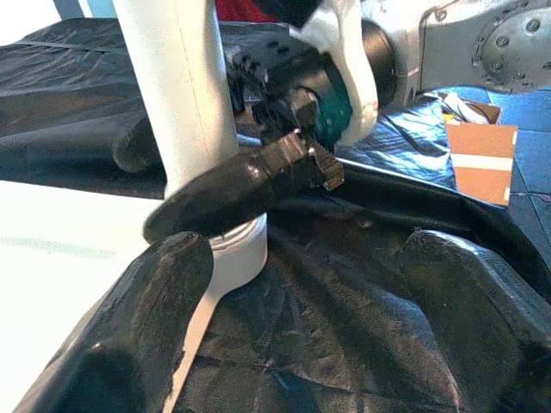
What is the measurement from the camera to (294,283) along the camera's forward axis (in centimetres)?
18.4

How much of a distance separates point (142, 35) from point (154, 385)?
0.111m

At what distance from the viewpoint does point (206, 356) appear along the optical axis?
0.522 ft

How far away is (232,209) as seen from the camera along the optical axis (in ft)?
0.417

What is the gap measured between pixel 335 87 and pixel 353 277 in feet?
0.319

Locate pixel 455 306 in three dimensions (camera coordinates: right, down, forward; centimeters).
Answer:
(3.8, 2.1, 7.5)

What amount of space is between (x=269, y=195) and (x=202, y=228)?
0.029 m

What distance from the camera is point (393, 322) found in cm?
16.1

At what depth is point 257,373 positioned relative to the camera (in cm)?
15.2

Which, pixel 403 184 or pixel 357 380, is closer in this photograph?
pixel 357 380

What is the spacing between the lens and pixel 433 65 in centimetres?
16.6

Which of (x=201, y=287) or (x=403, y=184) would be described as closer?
(x=201, y=287)

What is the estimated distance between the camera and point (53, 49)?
0.461 m

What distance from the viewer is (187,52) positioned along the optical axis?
0.123 metres

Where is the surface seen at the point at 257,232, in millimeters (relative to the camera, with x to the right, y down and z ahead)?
(-10, 12, 170)

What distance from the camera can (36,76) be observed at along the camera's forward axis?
1.296 feet

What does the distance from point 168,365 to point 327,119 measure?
4.12 inches

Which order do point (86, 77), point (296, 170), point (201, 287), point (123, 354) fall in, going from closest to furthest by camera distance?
1. point (123, 354)
2. point (201, 287)
3. point (296, 170)
4. point (86, 77)

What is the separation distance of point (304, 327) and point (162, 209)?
8.6 centimetres

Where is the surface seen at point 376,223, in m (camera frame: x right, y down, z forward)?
(0.058, 0.009, 0.208)

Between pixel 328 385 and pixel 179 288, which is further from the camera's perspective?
pixel 328 385

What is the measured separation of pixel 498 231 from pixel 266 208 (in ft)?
0.432

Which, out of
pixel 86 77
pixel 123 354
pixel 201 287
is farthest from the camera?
pixel 86 77
